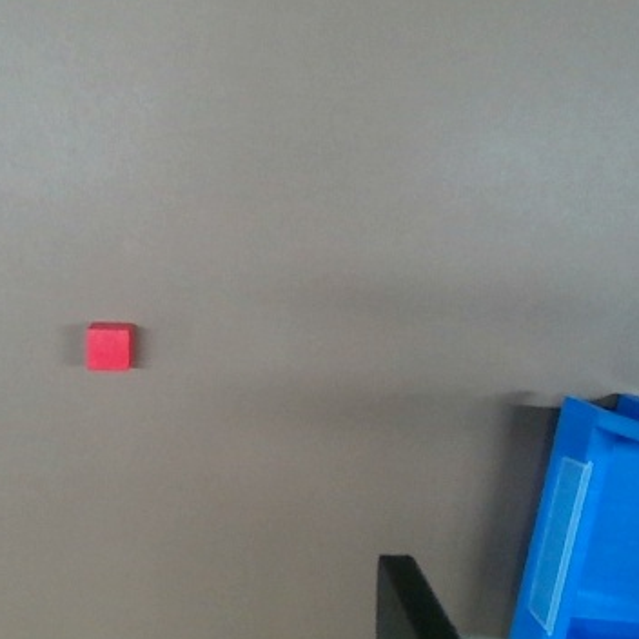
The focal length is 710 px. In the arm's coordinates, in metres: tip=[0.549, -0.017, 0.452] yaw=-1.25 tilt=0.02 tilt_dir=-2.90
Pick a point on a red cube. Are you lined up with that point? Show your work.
Red cube: pixel (108, 338)
Spot straight below the gripper: (206, 349)
Offset right in the image ≈ -0.080 m
Offset up in the image ≈ 0.015 m
Image right, in the arm's axes = (cos(yaw), sin(yaw)) = (cos(-1.25), sin(-1.25)) = (0.315, -0.949)
Image up, in the arm's axes = (-sin(yaw), cos(yaw)) = (0.949, 0.315)
Move = offset right × image right + offset up × image up = -0.080 × (0.315, -0.949) + 0.015 × (0.949, 0.315) = (-0.011, 0.081) m
New position = tip + move = (0.549, -0.017) + (-0.011, 0.081) = (0.538, 0.064) m
Length of the move = √((-0.011)² + 0.081²) = 0.082 m
Lined up (within 0.02 m)? 0.082 ≥ 0.02, so no
